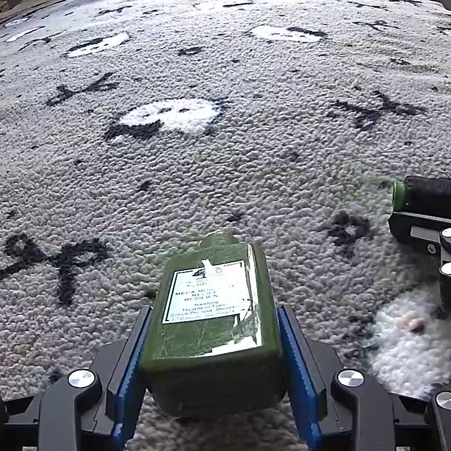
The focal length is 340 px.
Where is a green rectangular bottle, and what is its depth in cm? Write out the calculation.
Pixel: (213, 315)
Opposite edges: (146, 334), (276, 316)
Size in the image = √((276 − 146)² + (334 − 316)²) = 131 px
True size ≈ 3.8 cm
Distance = focal length × true size / size in the image = 340 × 3.8 / 131 = 9.9 cm
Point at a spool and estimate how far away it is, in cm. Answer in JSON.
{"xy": [436, 201], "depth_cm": 15.2}
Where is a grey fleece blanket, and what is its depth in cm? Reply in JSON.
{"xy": [161, 163], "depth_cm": 22.6}
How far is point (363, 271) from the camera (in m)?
0.162
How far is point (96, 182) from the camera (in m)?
0.220
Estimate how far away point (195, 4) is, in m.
0.498
